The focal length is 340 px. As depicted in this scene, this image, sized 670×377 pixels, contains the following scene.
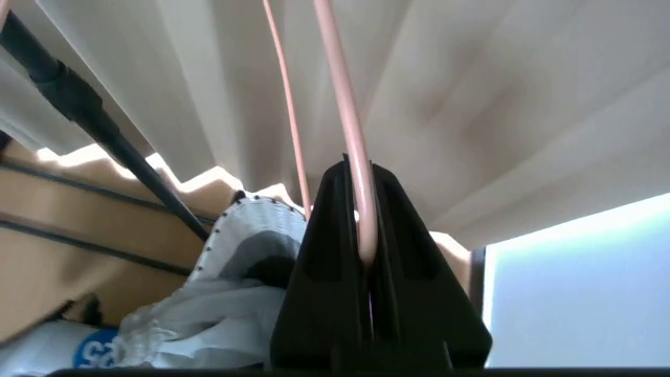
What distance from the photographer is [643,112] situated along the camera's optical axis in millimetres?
433

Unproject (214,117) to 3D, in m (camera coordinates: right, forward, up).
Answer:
(-0.263, 0.714, 0.152)

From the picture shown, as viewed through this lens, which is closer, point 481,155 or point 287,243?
point 481,155

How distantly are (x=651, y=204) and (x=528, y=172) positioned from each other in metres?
0.220

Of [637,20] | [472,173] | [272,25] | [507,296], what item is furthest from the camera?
[507,296]

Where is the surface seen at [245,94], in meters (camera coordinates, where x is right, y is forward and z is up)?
(-0.162, 0.591, 0.166)

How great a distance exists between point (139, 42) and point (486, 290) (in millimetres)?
1070

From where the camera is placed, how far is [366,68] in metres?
0.462

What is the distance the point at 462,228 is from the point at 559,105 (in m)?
0.618

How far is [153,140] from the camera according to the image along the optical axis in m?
0.794

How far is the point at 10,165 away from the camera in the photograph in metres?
0.996

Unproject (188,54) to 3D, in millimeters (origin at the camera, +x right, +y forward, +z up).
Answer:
(-244, 547, 221)

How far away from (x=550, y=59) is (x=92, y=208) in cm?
117.4

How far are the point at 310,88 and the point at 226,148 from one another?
385mm

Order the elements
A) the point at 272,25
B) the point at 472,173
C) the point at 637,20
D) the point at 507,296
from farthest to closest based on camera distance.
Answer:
the point at 507,296, the point at 472,173, the point at 272,25, the point at 637,20

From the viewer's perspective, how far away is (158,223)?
3.311 ft

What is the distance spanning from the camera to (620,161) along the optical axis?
0.548 metres

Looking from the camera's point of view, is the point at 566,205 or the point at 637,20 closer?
the point at 637,20

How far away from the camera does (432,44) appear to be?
15.65 inches

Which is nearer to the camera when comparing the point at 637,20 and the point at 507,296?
the point at 637,20

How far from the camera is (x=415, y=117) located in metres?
0.547

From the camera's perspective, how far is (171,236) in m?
1.003

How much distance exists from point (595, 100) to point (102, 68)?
734mm
